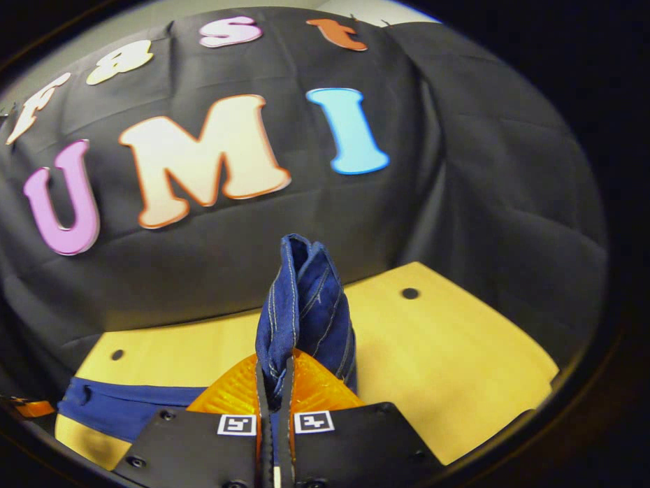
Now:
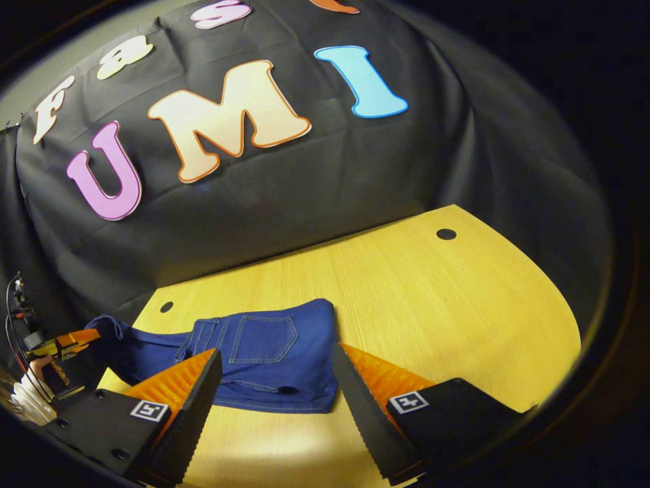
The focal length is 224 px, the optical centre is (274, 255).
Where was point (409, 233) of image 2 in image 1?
[372, 293]
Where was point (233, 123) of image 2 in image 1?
[208, 166]
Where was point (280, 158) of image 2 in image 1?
[252, 212]
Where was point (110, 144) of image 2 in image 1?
[74, 166]
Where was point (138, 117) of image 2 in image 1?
[110, 139]
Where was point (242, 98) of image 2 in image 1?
[223, 137]
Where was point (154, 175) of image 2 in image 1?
[115, 212]
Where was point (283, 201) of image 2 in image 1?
[248, 258]
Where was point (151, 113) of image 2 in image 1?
[123, 138]
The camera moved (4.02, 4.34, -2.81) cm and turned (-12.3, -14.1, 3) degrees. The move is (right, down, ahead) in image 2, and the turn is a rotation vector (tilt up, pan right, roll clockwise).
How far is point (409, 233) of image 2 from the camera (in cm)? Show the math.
In image 1: (372, 293)
Lens distortion: too large to triangulate
Depth by eye ≈ 52.0 cm
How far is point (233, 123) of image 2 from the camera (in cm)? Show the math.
In image 1: (208, 166)
Lens distortion: too large to triangulate
Depth by eye ≈ 37.8 cm
